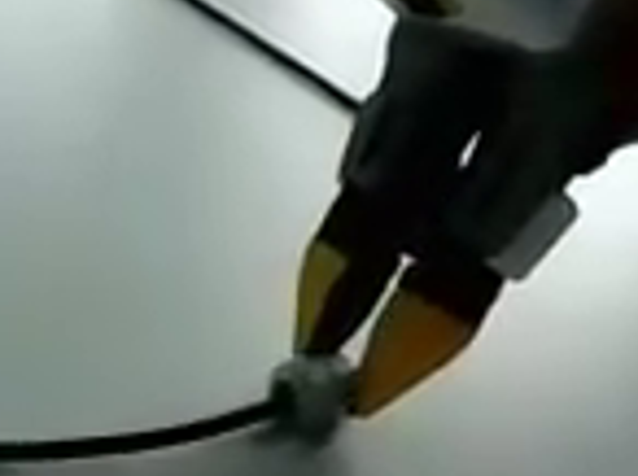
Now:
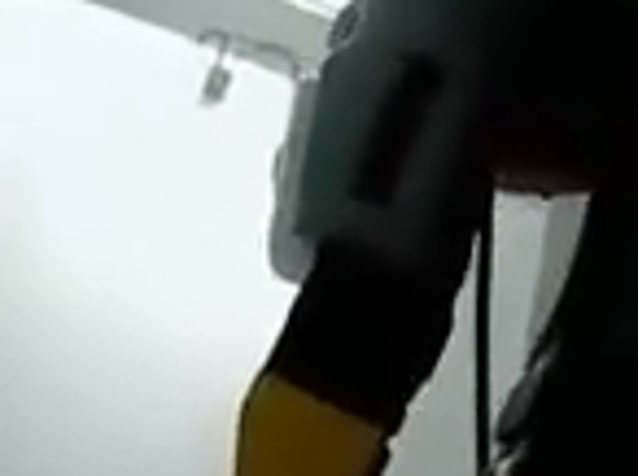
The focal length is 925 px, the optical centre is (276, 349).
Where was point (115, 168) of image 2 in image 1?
out of view
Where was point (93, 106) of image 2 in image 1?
out of view
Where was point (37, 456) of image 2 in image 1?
hidden
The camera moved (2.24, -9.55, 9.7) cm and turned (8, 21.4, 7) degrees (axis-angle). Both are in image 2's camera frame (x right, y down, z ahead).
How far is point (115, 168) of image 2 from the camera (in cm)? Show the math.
In image 1: out of view, so can't triangulate
Estimated depth ≈ 92.3 cm
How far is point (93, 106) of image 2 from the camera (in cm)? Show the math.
In image 1: out of view, so can't triangulate
Estimated depth ≈ 113.5 cm
